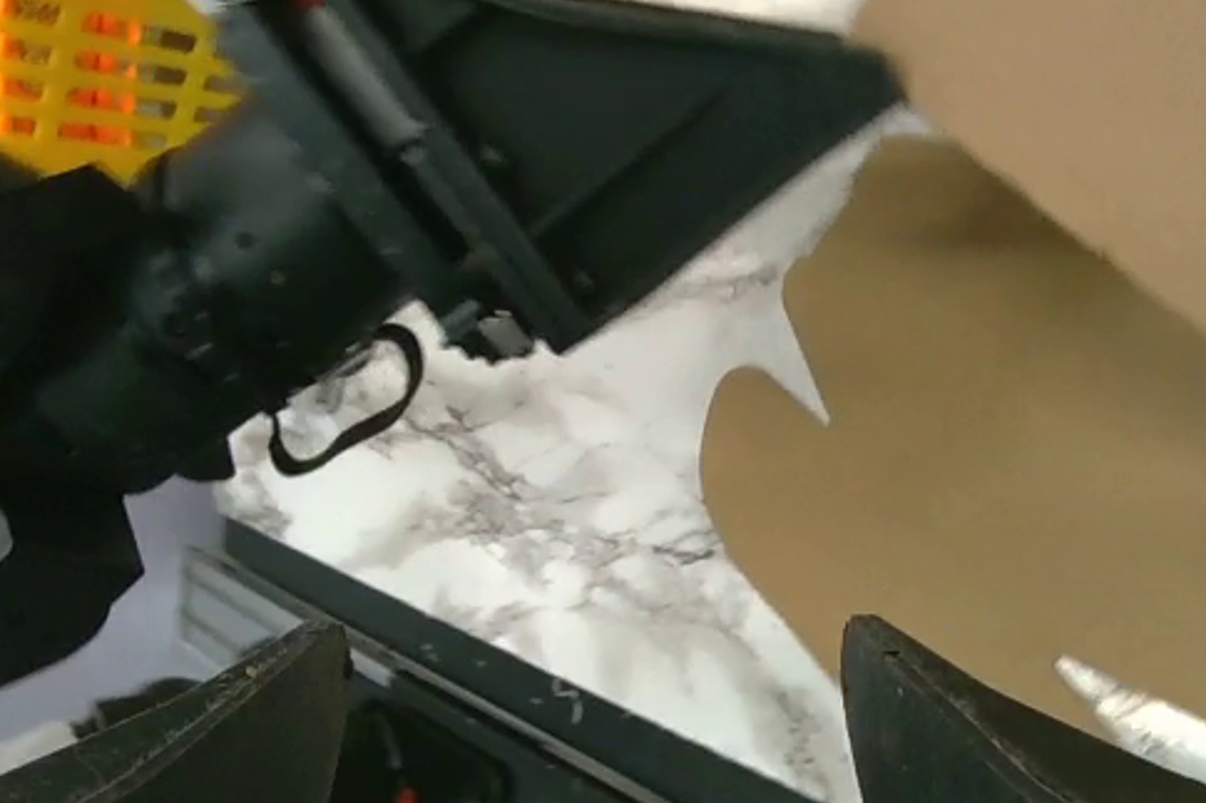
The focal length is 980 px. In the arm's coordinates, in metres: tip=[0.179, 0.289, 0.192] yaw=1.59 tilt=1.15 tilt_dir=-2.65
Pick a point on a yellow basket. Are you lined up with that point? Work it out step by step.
Yellow basket: at (36, 36)
Spot straight below the gripper: (1052, 614)
Error right in the image ≈ -0.283 m
Error up in the image ≈ 0.211 m
Image right, in the arm's axes = (cos(yaw), sin(yaw)) = (cos(1.59), sin(1.59)) = (-0.019, 1.000)
Image up, in the arm's axes = (-sin(yaw), cos(yaw)) = (-1.000, -0.019)
Move = error right × image right + error up × image up = -0.283 × (-0.019, 1.000) + 0.211 × (-1.000, -0.019) = (-0.206, -0.287) m
Goal = tip + move = (0.179, 0.289) + (-0.206, -0.287) = (-0.027, 0.002) m
Distance to move = √((-0.206)² + (-0.287)²) = 0.353 m
Lined up (within 0.02 m)? 0.353 ≥ 0.02, so no
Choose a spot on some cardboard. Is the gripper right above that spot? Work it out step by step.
Cardboard: at (1040, 478)
Spot straight below the gripper: (1052, 614)
Error right in the image ≈ -0.001 m
Error up in the image ≈ 0.038 m
Image right, in the arm's axes = (cos(yaw), sin(yaw)) = (cos(1.59), sin(1.59)) = (-0.019, 1.000)
Image up, in the arm's axes = (-sin(yaw), cos(yaw)) = (-1.000, -0.019)
Move = error right × image right + error up × image up = -0.001 × (-0.019, 1.000) + 0.038 × (-1.000, -0.019) = (-0.038, -0.002) m
Goal = tip + move = (0.179, 0.289) + (-0.038, -0.002) = (0.141, 0.287) m
Distance to move = √((-0.038)² + (-0.002)²) = 0.038 m
Lined up (within 0.02 m)? 0.038 ≥ 0.02, so no
